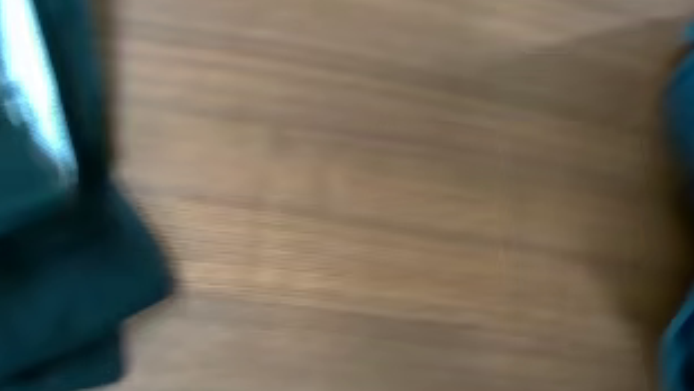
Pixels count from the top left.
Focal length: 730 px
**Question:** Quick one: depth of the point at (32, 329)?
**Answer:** 33 cm

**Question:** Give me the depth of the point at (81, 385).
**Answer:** 36 cm

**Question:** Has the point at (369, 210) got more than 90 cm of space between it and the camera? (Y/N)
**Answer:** N

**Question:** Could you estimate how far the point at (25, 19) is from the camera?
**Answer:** 36 cm

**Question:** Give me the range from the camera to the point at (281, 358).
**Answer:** 40 cm

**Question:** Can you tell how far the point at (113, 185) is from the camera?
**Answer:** 39 cm

